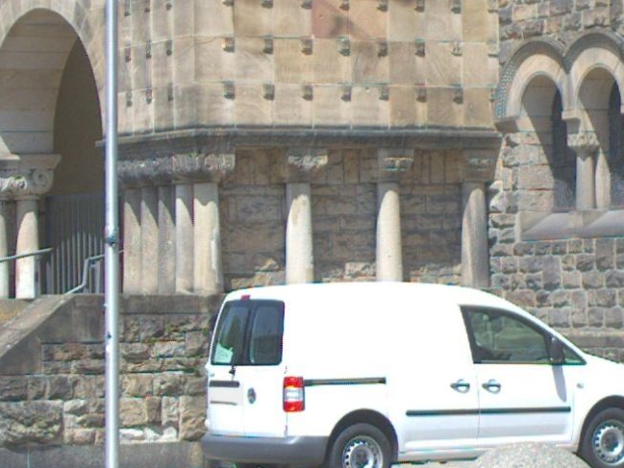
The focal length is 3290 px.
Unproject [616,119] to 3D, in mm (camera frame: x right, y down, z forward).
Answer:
(3099, -1156, 33659)

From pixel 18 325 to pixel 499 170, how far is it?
6.28m

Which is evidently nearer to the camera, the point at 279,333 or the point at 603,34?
the point at 279,333

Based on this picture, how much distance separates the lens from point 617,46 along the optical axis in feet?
110

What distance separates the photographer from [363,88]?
33.8m

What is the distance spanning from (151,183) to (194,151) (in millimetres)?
1145

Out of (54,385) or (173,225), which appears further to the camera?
(173,225)

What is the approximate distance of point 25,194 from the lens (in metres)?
37.7

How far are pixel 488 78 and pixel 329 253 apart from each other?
261 cm

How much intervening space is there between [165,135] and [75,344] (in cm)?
307

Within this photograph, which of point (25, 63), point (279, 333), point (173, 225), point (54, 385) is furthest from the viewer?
point (25, 63)

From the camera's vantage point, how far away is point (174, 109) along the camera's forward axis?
34.0 metres

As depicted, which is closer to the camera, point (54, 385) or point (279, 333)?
point (279, 333)

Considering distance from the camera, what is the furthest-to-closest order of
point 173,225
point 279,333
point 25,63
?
point 25,63
point 173,225
point 279,333

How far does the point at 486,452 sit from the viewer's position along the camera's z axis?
29.0m

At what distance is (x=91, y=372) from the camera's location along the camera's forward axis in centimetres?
3218

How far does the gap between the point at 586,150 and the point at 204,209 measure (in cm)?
414

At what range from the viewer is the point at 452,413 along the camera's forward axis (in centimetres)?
2881

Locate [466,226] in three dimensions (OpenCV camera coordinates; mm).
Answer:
(1632, -84, 34847)

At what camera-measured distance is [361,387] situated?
28386 mm

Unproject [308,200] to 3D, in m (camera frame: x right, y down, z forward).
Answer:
(-0.04, -0.34, 33.94)

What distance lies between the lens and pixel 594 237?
1329 inches

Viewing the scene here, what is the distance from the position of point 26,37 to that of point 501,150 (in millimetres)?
5979
